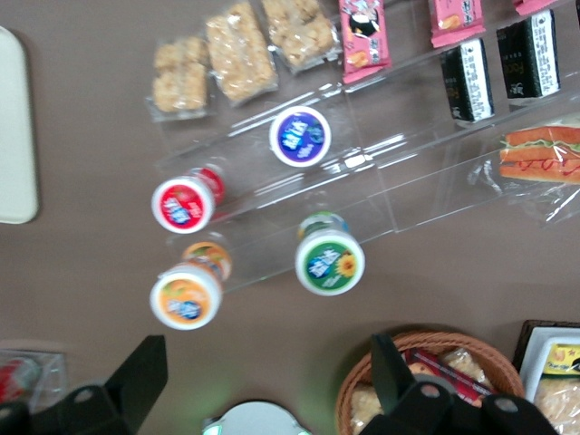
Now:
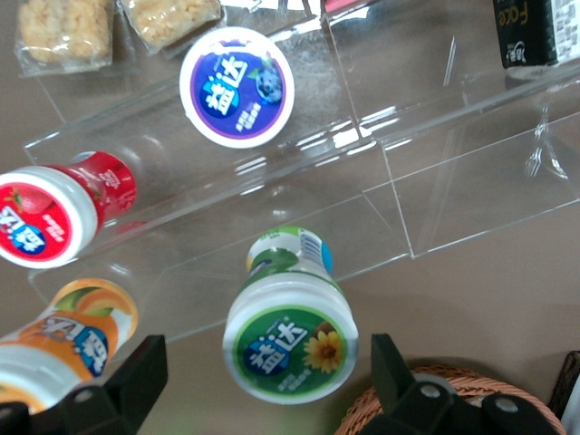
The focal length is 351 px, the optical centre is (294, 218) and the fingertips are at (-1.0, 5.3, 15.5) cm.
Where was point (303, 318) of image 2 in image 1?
[336, 247]
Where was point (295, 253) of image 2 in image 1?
[329, 222]
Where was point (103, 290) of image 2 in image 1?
[215, 248]
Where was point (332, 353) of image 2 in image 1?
[349, 267]
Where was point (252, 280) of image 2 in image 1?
[308, 234]
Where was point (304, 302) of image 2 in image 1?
[337, 239]
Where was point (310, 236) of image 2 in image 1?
[336, 217]
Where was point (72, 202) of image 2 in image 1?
[206, 195]
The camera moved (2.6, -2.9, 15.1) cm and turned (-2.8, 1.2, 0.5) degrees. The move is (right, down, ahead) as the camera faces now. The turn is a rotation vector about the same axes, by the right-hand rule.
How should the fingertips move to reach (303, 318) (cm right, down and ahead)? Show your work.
Match in image 1: (336, 247)
Lens distortion: small
With the camera's turn undone = (336, 247) rotated by (2.8, -1.2, -0.5) degrees = (329, 229)
Parallax in y = 229 - 318 = -89 px
Pixels from centre = 229 - 218 = 11 px
Depth = (focal length · move down - pixels from centre · move ahead) / parallax = (351 · (-2.9) - 11 · 15.1) / (-89) = (-1017.9 - 166.1) / (-89) = -1184 / (-89) = 13.3 cm
Right of the camera = (x - centre x) · depth / focal length = (303 - 294) · 13.3 / 351 = 0.3 cm
Down from the camera = (y - centre y) · depth / focal length = (318 - 218) · 13.3 / 351 = 3.8 cm
Offset = (right, down, depth) - fingertips = (0.3, 3.8, 13.3) - (-1.0, 5.3, 15.5) = (1.3, -1.5, -2.2) cm
Would the fingertips close on that exact spot? maybe
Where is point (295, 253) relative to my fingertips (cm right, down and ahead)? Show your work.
Match in image 1: (329, 222)
Lens distortion: small
With the camera's turn undone = (329, 222) rotated by (2.8, -1.2, -0.5) degrees = (322, 205)
Parallax in y = 205 - 253 = -48 px
Pixels from centre = 205 - 218 = -13 px
Depth = (focal length · move down - pixels from centre · move ahead) / parallax = (351 · (-2.9) - (-13) · 15.1) / (-48) = (-1017.9 - (-196.3)) / (-48) = -821.6 / (-48) = 17.1 cm
Right of the camera = (x - centre x) · depth / focal length = (295 - 294) · 17.1 / 351 = 0.0 cm
Down from the camera = (y - centre y) · depth / focal length = (253 - 218) · 17.1 / 351 = 1.7 cm
Offset = (right, down, depth) - fingertips = (0.0, 1.7, 17.1) - (-1.0, 5.3, 15.5) = (1.0, -3.6, 1.6) cm
Would the fingertips close on that exact spot? no
